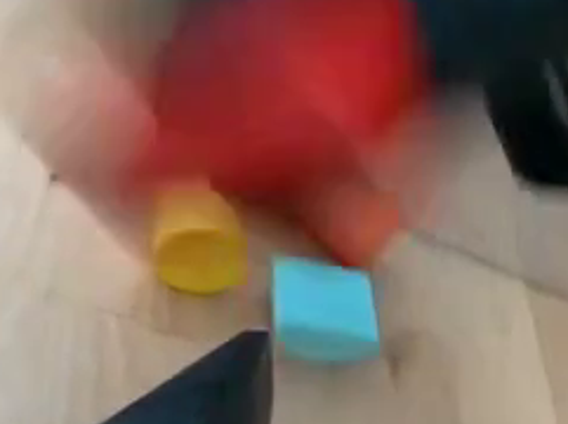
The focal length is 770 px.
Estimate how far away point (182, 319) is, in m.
0.24
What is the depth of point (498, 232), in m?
0.36
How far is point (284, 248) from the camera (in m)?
0.28
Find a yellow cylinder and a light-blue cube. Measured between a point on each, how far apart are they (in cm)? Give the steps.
Yellow cylinder: at (194, 248), depth ≈ 23.4 cm
Light-blue cube: at (321, 312), depth ≈ 24.6 cm
Difference across the image ≈ 4.3 cm
Depth difference = 24.6 - 23.4 = 1.2 cm
Straight-line distance = √(difference across the image² + depth difference²) = √(4.3² + 1.2²) = 4.5 cm
